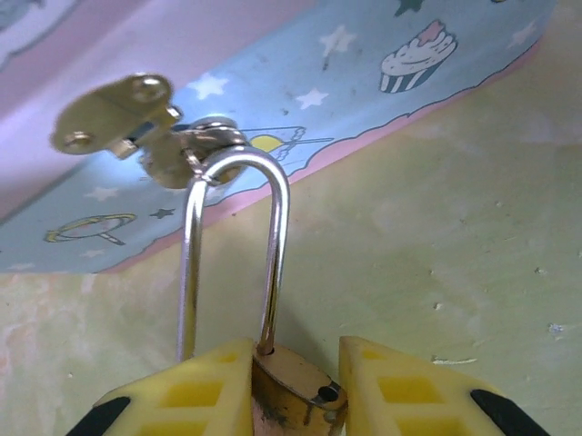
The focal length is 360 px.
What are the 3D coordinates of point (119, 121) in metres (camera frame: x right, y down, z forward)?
(-0.031, -0.017, 0.062)

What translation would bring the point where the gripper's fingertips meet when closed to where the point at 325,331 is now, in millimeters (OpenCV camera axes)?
(7, -4, 10)

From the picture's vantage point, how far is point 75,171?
7.0 cm

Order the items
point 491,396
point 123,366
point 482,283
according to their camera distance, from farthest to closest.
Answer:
point 123,366 > point 482,283 > point 491,396

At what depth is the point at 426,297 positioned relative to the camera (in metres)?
0.093

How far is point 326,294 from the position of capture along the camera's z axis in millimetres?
104

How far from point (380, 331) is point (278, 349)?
29 millimetres

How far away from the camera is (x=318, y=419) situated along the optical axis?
0.266ft

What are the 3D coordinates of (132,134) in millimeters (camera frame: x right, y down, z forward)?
(-30, -16, 66)

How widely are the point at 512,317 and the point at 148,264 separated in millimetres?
118

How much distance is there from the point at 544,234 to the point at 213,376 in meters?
0.083

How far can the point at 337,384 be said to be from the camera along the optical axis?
0.098 m

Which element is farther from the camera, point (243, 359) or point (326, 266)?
point (326, 266)

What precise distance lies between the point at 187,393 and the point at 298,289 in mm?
45

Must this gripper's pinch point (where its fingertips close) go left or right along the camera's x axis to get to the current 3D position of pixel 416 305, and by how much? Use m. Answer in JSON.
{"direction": "right", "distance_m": 0.031}

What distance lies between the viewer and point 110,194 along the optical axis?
0.083 m

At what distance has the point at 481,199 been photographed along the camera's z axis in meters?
0.091

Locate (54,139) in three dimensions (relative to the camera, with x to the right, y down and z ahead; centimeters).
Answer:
(-4.1, -1.4, 6.0)

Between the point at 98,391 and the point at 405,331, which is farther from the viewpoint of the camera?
the point at 98,391

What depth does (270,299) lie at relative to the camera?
3.77 inches

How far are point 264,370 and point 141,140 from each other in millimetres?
60

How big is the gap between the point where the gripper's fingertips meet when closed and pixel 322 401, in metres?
0.013

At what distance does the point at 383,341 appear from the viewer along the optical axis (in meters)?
0.096

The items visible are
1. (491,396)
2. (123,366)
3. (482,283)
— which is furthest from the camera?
(123,366)

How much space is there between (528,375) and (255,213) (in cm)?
8.5

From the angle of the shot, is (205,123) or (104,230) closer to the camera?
(205,123)

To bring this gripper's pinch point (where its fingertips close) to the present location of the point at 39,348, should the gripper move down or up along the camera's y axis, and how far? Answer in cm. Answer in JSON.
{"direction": "down", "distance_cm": 1.9}
